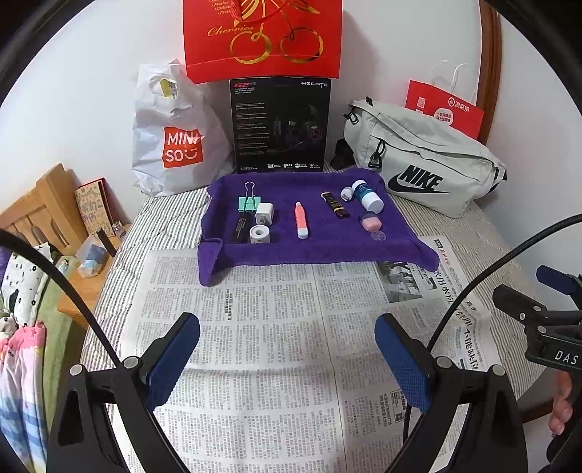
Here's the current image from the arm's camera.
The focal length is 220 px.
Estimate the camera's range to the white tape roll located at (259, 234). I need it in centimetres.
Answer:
33.1 centimetres
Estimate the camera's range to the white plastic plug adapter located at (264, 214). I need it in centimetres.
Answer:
35.8 centimetres
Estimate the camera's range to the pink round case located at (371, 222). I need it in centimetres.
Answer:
35.9 centimetres
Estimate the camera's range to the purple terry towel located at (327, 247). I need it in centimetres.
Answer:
30.4 centimetres
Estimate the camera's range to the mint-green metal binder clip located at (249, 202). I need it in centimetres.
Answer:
39.8 centimetres
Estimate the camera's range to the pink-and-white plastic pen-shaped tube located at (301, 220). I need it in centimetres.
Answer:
36.7 centimetres
